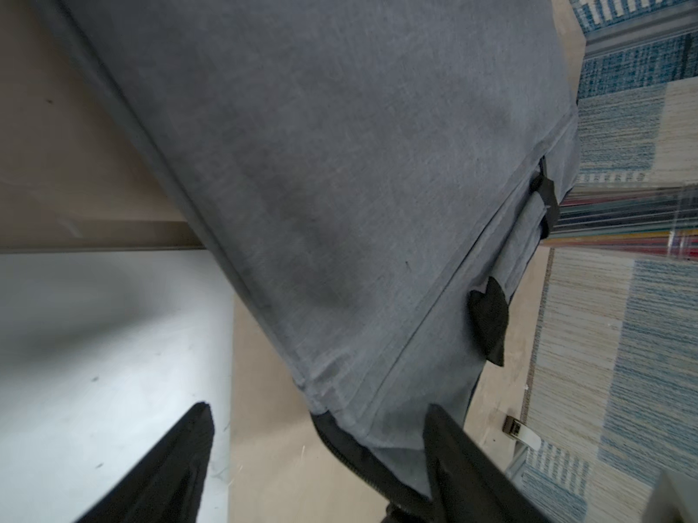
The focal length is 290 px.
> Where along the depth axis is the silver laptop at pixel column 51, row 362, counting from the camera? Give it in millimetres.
93
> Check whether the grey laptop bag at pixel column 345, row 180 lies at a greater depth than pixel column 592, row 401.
no
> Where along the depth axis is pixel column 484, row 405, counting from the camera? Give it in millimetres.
435
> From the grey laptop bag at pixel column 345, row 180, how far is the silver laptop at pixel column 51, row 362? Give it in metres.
0.122
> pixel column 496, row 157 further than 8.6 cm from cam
yes
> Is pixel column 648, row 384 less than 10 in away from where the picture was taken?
no
